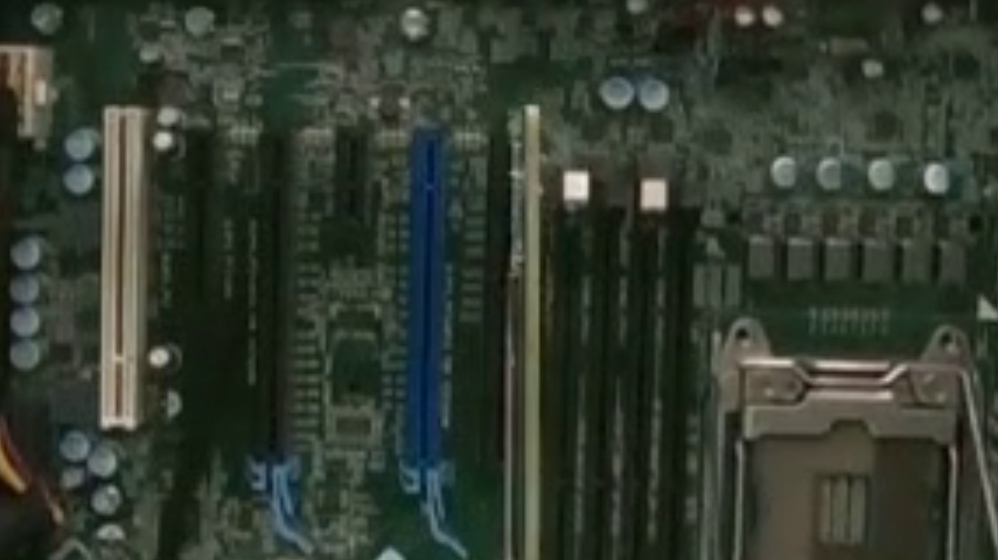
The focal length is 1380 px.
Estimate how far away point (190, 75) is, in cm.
37.7
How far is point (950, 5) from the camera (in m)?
0.373
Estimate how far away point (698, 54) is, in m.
0.374
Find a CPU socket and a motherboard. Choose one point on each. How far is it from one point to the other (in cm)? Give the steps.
CPU socket: at (838, 481), depth: about 37.7 cm
Motherboard: at (642, 309), depth: about 37.6 cm
Gap in the image plane: about 7.2 cm
Depth gap = 37.7 - 37.6 = 0.1 cm
Total distance = sqrt(gap in the image plane^2 + depth gap^2) = sqrt(7.2^2 + 0.1^2) = 7.2 cm
